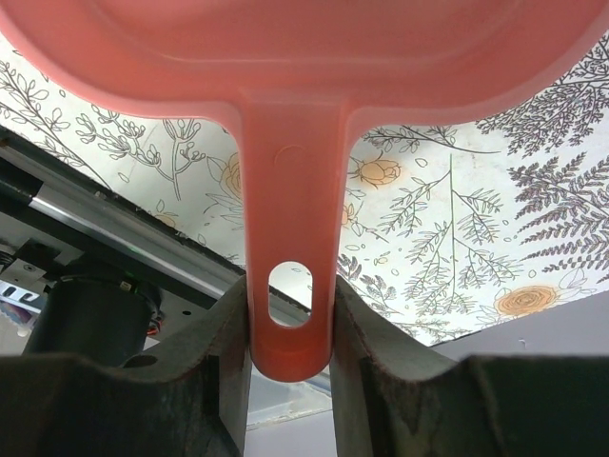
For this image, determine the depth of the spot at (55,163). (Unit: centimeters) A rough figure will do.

around 20cm

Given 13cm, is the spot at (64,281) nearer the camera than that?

no

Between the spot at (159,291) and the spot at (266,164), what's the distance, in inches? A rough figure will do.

around 8in

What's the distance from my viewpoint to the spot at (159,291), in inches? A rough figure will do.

around 10in

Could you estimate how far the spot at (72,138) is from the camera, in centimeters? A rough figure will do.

around 18cm

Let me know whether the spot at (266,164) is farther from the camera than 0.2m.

no

